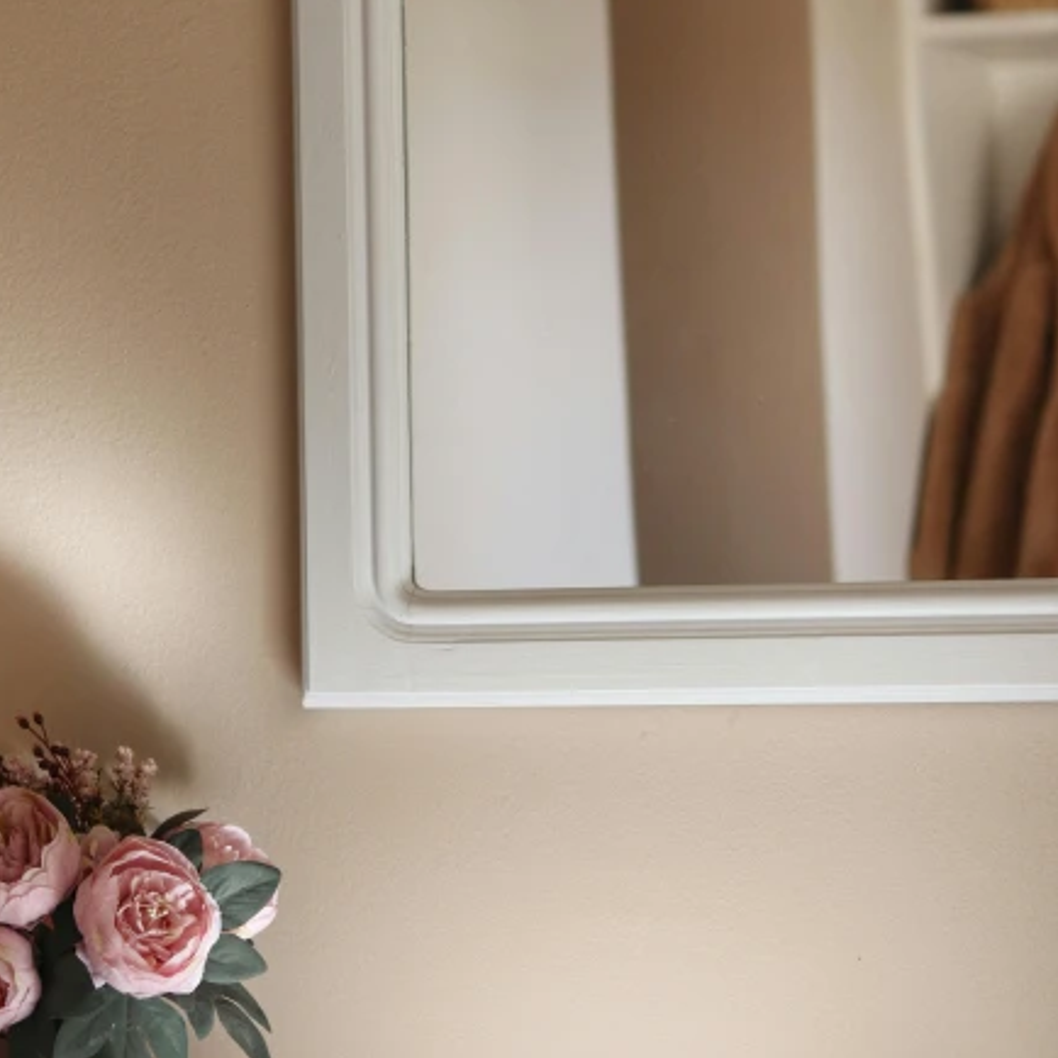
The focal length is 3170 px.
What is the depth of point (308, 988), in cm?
184.5
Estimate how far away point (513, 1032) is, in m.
1.82
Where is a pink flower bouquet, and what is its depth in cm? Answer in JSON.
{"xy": [49, 930], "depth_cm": 175.8}
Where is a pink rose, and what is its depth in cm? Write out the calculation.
Location: (145, 920)
Edge pixels: (132, 839), (157, 995)
Size in pixels = sqrt((157 - 132)**2 + (995 - 839)**2) = 158 px
Actual size ~ 8.5 cm
Depth = focal length * actual size / size in pixels = 3170 * 8.5 / 158 = 170.5 cm
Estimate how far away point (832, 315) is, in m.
1.78
